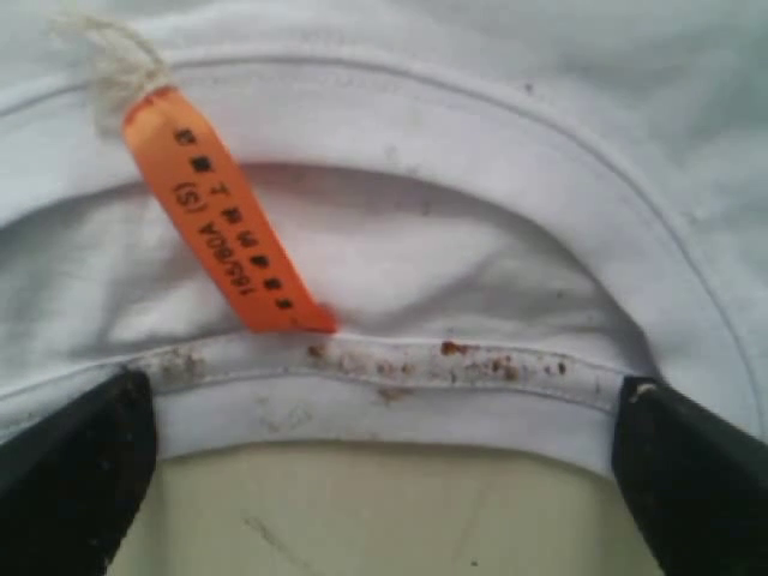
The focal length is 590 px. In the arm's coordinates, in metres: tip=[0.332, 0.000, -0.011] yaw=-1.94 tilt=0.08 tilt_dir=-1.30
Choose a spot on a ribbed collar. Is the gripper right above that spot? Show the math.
Ribbed collar: pixel (396, 402)
Where the gripper would land: (388, 409)
Offset right in the image ≈ 0.002 m
Offset up in the image ≈ 0.002 m
Image right, in the arm's axes = (cos(yaw), sin(yaw)) = (cos(-1.94), sin(-1.94)) = (-0.361, -0.933)
Image up, in the arm's axes = (-sin(yaw), cos(yaw)) = (0.933, -0.361)
Move = offset right * image right + offset up * image up = 0.002 * (-0.361, -0.933) + 0.002 * (0.933, -0.361) = (0.001, -0.003) m
New position = tip + move = (0.332, 0.000) + (0.001, -0.003) = (0.333, -0.003) m
Distance to move = sqrt(0.001^2 + (-0.003)^2) = 0.003 m
Lined up (within 0.02 m)? 0.003 < 0.02, so yes
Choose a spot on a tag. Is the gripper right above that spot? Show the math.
Tag: pixel (222, 216)
Where the gripper would land: (388, 409)
Offset right in the image ≈ -0.029 m
Offset up in the image ≈ 0.044 m
Image right, in the arm's axes = (cos(yaw), sin(yaw)) = (cos(-1.94), sin(-1.94)) = (-0.361, -0.933)
Image up, in the arm's axes = (-sin(yaw), cos(yaw)) = (0.933, -0.361)
Move = offset right * image right + offset up * image up = -0.029 * (-0.361, -0.933) + 0.044 * (0.933, -0.361) = (0.052, 0.011) m
New position = tip + move = (0.332, 0.000) + (0.052, 0.011) = (0.384, 0.011) m
Distance to move = sqrt(0.052^2 + 0.011^2) = 0.053 m
Lined up (within 0.02 m)? 0.053 >= 0.02, so no
